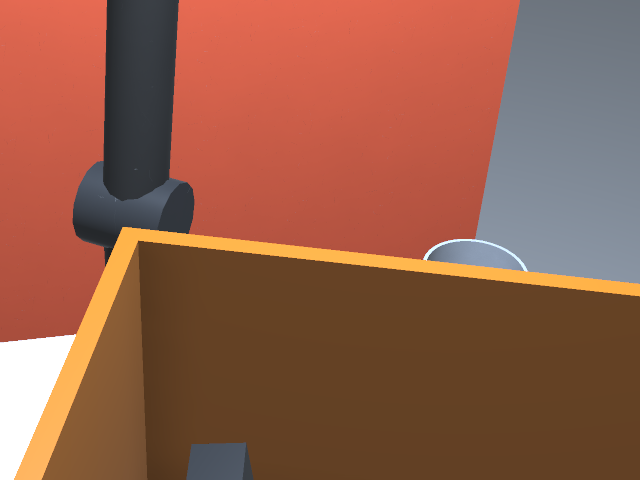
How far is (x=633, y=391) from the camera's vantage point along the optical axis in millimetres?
670

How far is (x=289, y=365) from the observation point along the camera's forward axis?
2.245 feet

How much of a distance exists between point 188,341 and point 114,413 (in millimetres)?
76

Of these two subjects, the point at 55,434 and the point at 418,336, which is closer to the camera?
the point at 55,434

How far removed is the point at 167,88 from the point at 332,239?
52.0cm

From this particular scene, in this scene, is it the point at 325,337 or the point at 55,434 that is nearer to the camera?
the point at 55,434

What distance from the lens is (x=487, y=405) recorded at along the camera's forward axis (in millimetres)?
688

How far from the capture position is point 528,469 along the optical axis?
718 mm

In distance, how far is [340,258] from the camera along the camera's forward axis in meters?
0.637

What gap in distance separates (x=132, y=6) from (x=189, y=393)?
25.5 cm

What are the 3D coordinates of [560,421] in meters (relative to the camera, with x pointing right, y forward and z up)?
(0.156, 0.690, -0.117)

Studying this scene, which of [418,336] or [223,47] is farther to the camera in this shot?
[223,47]

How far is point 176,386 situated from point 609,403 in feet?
0.919

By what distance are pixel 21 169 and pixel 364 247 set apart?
39.8 centimetres

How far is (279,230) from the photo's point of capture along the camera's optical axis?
119.4cm

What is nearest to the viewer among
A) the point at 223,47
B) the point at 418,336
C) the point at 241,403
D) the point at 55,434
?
the point at 55,434

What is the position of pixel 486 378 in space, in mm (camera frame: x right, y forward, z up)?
(105, 675, -88)

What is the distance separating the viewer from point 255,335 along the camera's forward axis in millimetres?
672

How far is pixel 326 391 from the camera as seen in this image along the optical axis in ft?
2.278

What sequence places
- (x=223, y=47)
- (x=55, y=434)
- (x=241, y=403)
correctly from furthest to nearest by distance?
(x=223, y=47) → (x=241, y=403) → (x=55, y=434)

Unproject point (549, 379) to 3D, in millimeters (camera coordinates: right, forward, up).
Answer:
(144, 670, -88)

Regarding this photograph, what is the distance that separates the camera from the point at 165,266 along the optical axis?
647mm

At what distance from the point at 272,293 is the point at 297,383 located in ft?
0.245
